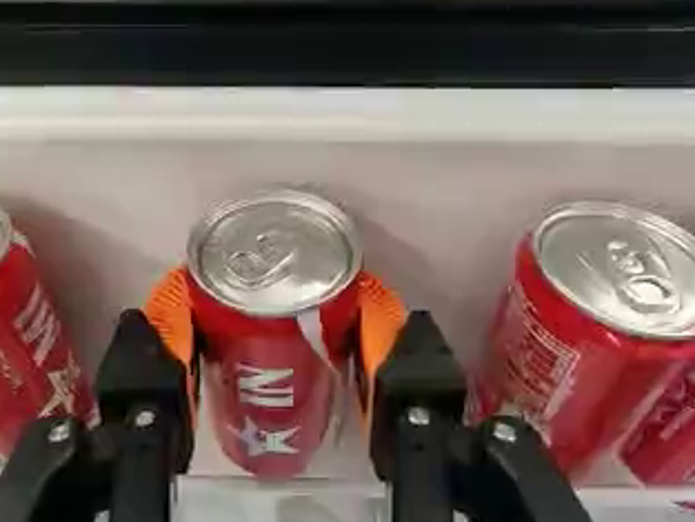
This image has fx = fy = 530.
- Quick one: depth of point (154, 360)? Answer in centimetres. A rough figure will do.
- Approximately 14 cm.
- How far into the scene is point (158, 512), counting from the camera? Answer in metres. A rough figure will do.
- Close to 0.11 m.
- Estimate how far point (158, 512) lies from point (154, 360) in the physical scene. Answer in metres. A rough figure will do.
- It's about 0.04 m.
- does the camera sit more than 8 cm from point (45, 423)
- Yes
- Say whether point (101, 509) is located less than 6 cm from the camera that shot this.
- No
